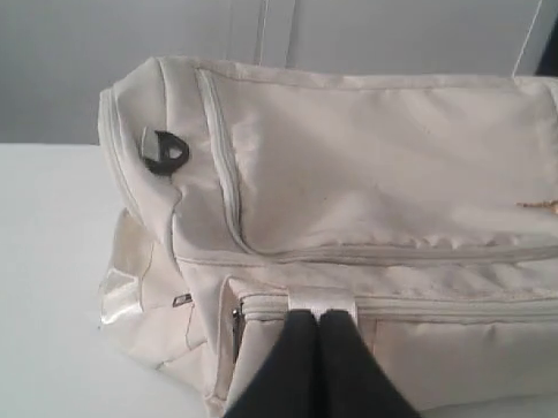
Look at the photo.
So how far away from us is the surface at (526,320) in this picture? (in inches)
13.0in.

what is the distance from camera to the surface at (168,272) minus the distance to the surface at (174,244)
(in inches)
5.2in.

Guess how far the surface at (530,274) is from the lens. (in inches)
14.2in.

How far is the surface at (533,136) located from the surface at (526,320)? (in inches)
9.7in.

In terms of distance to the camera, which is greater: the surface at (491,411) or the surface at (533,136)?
The surface at (533,136).

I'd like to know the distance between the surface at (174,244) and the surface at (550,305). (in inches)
8.9in.

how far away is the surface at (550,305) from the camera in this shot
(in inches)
13.2in.

